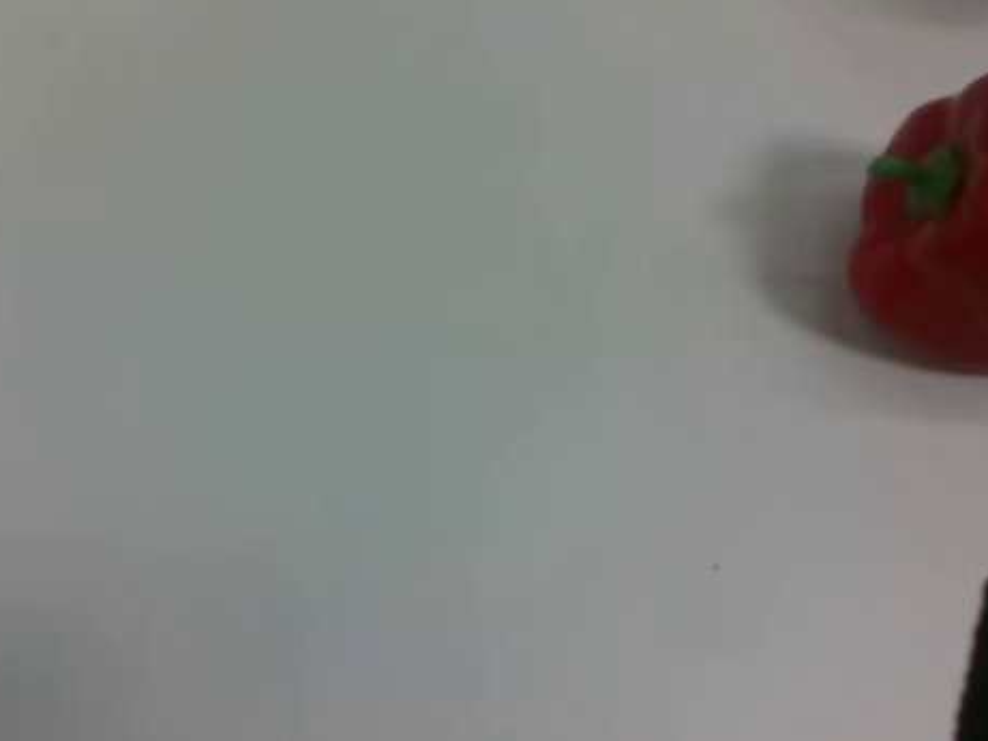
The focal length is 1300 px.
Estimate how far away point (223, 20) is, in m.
0.398
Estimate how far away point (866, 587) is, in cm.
32.6
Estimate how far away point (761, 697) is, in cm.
31.1
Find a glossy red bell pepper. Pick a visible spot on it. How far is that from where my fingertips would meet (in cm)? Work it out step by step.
Where the fingertips would meet: at (426, 647), depth: about 12.4 cm
Glossy red bell pepper: at (959, 258), depth: about 30.9 cm
Ahead = object depth - fingertip depth = 30.9 - 12.4 = 18.5 cm
Right of the fingertips: about 13.1 cm
Down from the fingertips: about -4.7 cm
Distance = sqrt(ahead^2 + right^2 + down^2) = sqrt(18.5^2 + 13.1^2 + (-4.7)^2) = 23.2 cm
